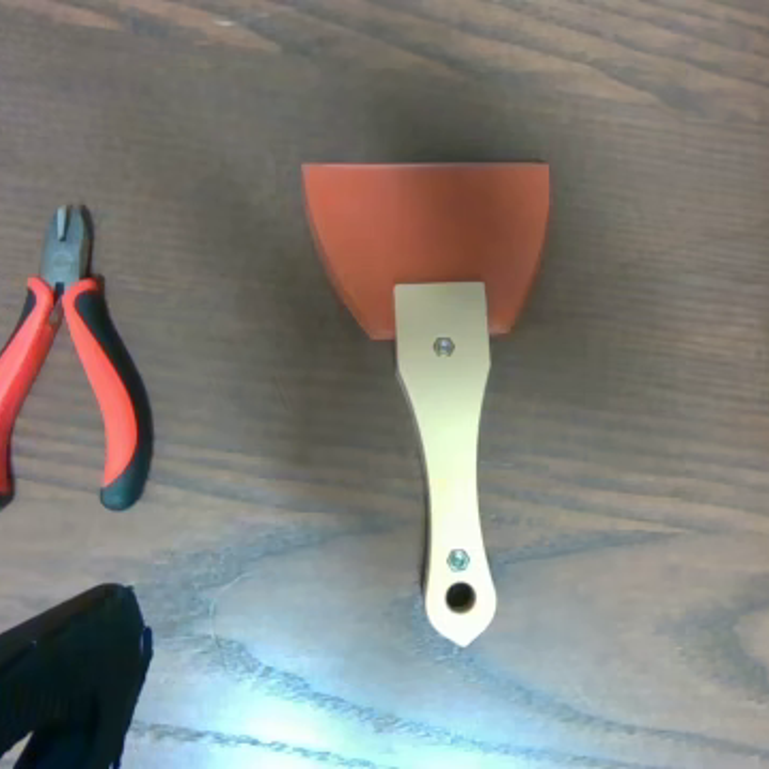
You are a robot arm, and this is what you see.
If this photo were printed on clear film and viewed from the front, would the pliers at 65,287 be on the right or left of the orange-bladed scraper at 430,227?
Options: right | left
left
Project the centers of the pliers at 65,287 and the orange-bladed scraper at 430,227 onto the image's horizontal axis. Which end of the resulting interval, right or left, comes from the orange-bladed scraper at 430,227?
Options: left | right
right
